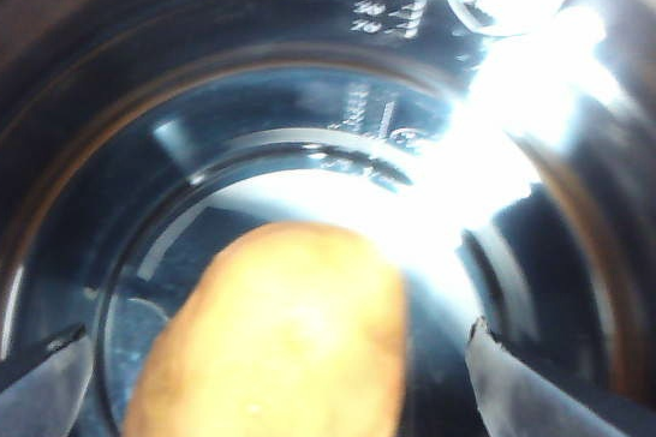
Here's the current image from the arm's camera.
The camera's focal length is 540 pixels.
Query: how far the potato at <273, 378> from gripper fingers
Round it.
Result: 0.03m, roughly.
